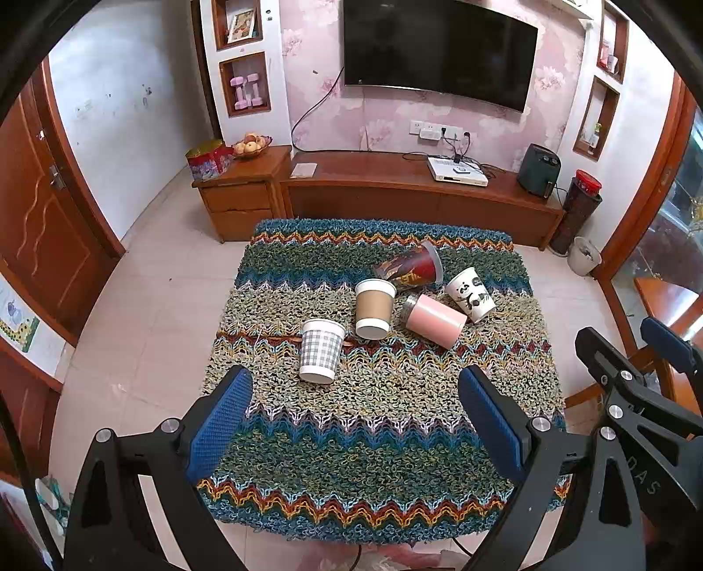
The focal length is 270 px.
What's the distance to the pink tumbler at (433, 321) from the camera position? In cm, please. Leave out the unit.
41.7
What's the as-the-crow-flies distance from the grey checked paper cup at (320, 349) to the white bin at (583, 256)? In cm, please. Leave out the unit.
188.9
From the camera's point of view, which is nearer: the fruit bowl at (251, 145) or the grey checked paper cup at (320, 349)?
grey checked paper cup
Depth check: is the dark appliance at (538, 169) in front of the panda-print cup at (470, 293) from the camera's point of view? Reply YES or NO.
NO
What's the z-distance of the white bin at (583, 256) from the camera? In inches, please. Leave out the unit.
51.9
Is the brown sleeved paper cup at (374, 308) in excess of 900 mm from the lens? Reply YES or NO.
NO
